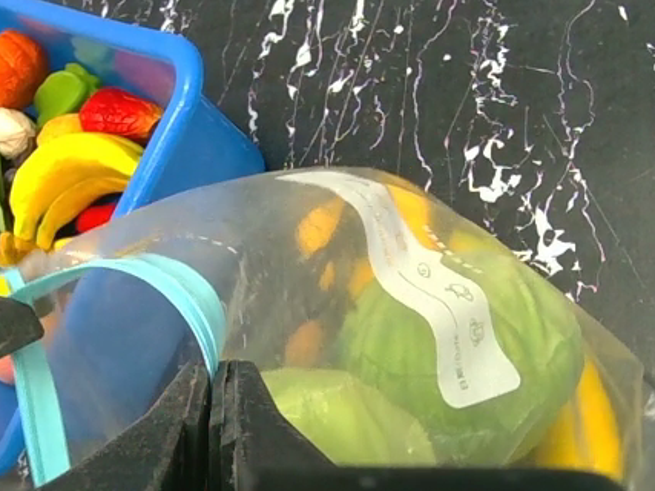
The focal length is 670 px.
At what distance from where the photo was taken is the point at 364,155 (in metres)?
0.465

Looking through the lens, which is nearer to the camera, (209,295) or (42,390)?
(209,295)

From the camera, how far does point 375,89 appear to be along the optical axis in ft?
1.564

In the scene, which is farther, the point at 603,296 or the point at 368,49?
the point at 368,49

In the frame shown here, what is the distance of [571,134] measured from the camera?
394mm

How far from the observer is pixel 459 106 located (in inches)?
17.21

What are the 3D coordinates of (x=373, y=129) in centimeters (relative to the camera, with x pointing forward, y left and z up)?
(46.8, -3.0, 7.8)

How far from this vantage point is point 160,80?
47.5cm

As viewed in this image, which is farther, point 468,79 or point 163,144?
point 468,79

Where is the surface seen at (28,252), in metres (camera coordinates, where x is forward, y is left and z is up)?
(0.525, 0.247, -0.005)

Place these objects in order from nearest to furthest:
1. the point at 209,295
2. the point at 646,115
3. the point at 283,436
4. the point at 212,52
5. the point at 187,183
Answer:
the point at 283,436 → the point at 209,295 → the point at 646,115 → the point at 187,183 → the point at 212,52

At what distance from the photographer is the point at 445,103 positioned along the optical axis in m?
0.444

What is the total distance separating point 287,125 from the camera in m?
0.512

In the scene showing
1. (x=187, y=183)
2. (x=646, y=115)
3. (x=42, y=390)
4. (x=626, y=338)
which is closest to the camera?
(x=42, y=390)

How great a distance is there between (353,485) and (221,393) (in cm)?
9.4

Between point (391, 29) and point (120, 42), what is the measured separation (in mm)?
188

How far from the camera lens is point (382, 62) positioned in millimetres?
481

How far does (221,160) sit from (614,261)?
24.4 centimetres

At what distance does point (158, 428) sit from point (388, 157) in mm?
370

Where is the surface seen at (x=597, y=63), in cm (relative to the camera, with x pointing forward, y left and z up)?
(39.9, -14.9, 10.1)

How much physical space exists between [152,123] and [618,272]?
0.374 m

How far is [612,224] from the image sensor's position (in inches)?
14.42

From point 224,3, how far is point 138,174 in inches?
10.63
